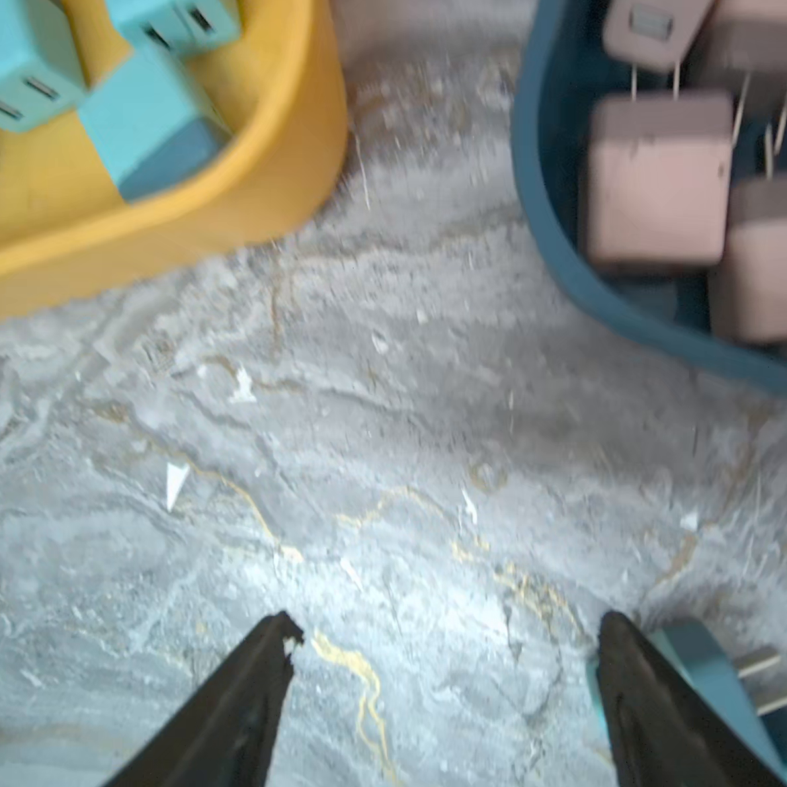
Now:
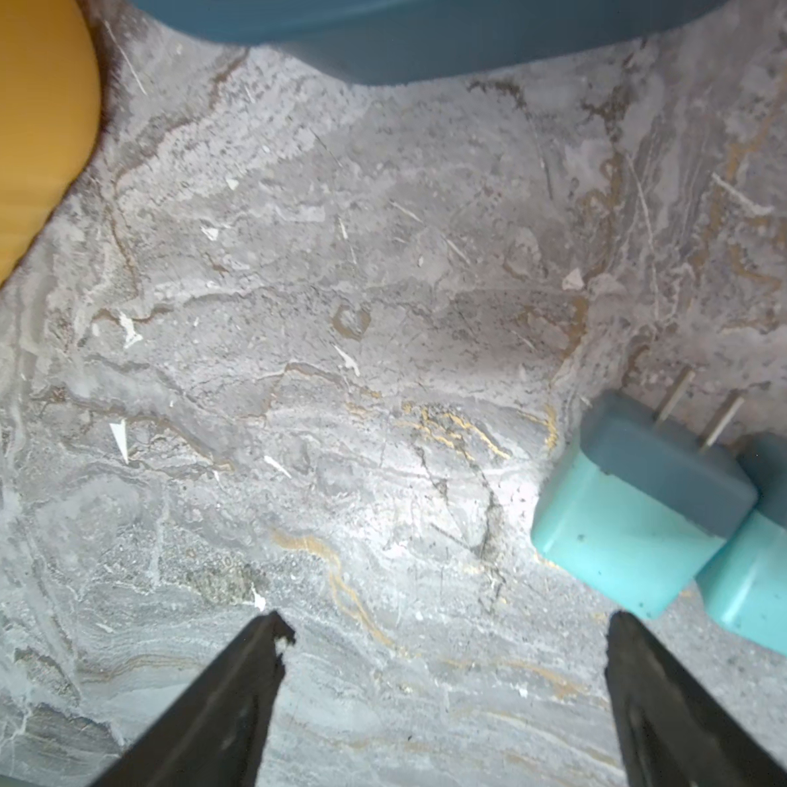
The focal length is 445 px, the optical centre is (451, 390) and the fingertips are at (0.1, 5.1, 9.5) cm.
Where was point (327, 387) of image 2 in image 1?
[439, 521]
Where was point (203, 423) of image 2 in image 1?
[286, 504]
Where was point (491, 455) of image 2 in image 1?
[573, 636]
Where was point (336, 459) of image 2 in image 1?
[420, 589]
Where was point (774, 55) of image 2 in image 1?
out of view
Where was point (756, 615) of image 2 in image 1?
out of view
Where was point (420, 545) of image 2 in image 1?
[474, 697]
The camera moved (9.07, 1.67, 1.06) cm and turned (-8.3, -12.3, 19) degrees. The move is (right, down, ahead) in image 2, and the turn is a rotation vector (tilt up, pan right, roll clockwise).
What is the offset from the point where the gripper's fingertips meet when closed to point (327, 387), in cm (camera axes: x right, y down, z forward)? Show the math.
In image 1: (439, 521)
Lens distortion: small
Corrected for the turn = (439, 521) rotated by (8.3, 12.3, -19) degrees = (566, 438)
Disparity in x = 566 - 327 = 239 px
Pixels from centre = 566 - 451 = 115 px
Depth = (focal length * move right - pixels from centre * move ahead) / disparity = (445 * 9.07 - 115 * 1.06) / 239 = (4036.15 - 121.9) / 239 = 3914.25 / 239 = 16.4 cm
Right of the camera = (x - centre x) * depth / focal length = (327 - 451) * 16.4 / 445 = -4.6 cm
Down from the camera = (y - centre y) * depth / focal length = (387 - 390) * 16.4 / 445 = -0.1 cm
Offset = (right, down, depth) - fingertips = (-4.6, -0.1, 16.4) - (0.1, 5.1, 9.5) = (-4.7, -5.2, 6.9) cm
Between the fingers? no
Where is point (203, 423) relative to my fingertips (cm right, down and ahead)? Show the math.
In image 1: (286, 504)
Lens distortion: small
Corrected for the turn = (286, 504) rotated by (8.3, 12.3, -19) degrees = (422, 463)
Disparity in x = 422 - 203 = 219 px
Pixels from centre = 422 - 451 = -29 px
Depth = (focal length * move right - pixels from centre * move ahead) / disparity = (445 * 9.07 - (-29) * 1.06) / 219 = (4036.15 - (-30.74)) / 219 = 4066.89 / 219 = 18.6 cm
Right of the camera = (x - centre x) * depth / focal length = (203 - 451) * 18.6 / 445 = -10.4 cm
Down from the camera = (y - centre y) * depth / focal length = (423 - 390) * 18.6 / 445 = 1.4 cm
Offset = (right, down, depth) - fingertips = (-10.4, 1.4, 18.6) - (0.1, 5.1, 9.5) = (-10.5, -3.7, 9.1) cm
Between the fingers? no
